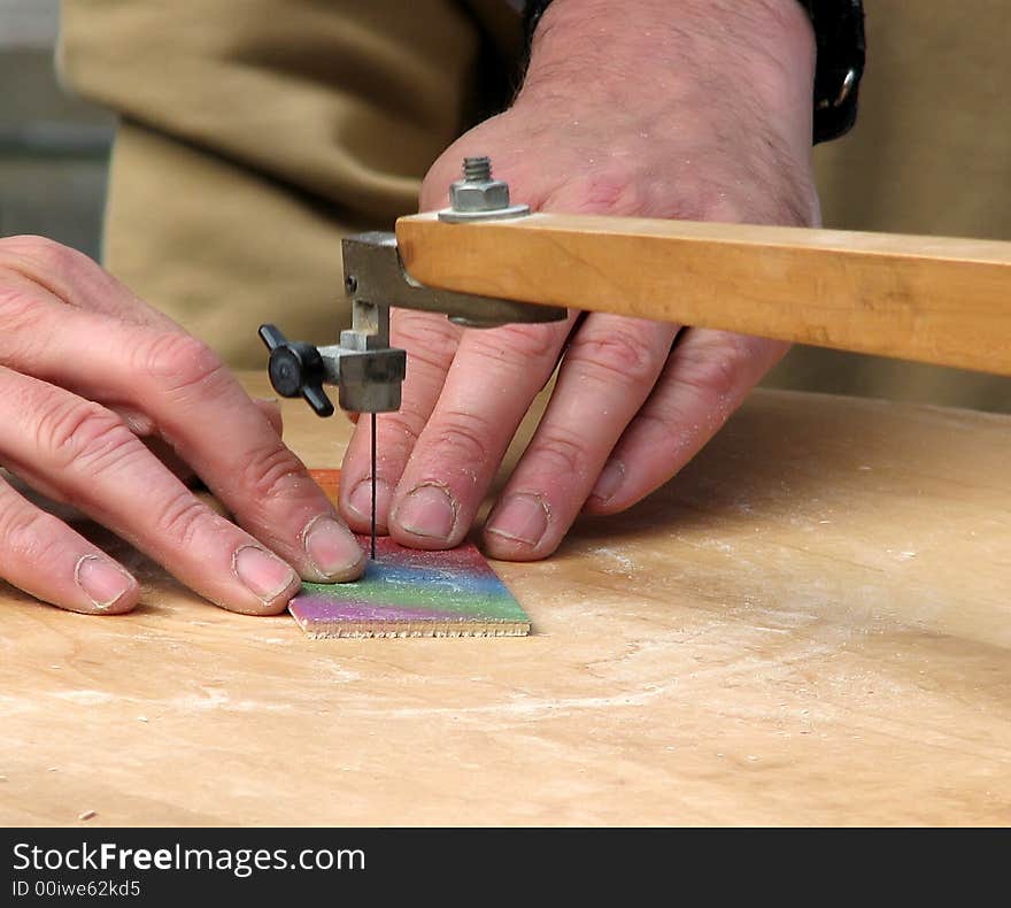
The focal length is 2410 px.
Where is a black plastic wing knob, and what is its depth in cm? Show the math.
Location: (295, 369)
Endpoints: (263, 325), (329, 415)
Apparent size = √((329 − 263)² + (415 − 325)²) = 112 px
Real size ≈ 2.7 cm
Depth = focal length × real size / apparent size = 2410 × 2.7 / 112 = 58.1 cm
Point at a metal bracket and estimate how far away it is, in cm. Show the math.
Location: (408, 293)
Endpoints: (344, 261), (566, 316)
Apparent size = √((566 − 344)² + (316 − 261)²) = 229 px
Real size ≈ 5.5 cm
Depth = focal length × real size / apparent size = 2410 × 5.5 / 229 = 57.9 cm
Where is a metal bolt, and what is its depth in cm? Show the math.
Location: (479, 194)
Endpoints: (449, 189), (529, 207)
Apparent size = √((529 − 449)² + (207 − 189)²) = 82 px
Real size ≈ 1.9 cm
Depth = focal length × real size / apparent size = 2410 × 1.9 / 82 = 55.8 cm
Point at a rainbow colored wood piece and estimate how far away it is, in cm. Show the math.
Location: (410, 594)
Endpoints: (302, 590), (518, 603)
Apparent size = √((518 − 302)² + (603 − 590)²) = 216 px
Real size ≈ 5.4 cm
Depth = focal length × real size / apparent size = 2410 × 5.4 / 216 = 60.2 cm
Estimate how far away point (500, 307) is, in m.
0.561
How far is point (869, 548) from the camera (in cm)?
65.7
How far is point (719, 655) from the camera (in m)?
0.569
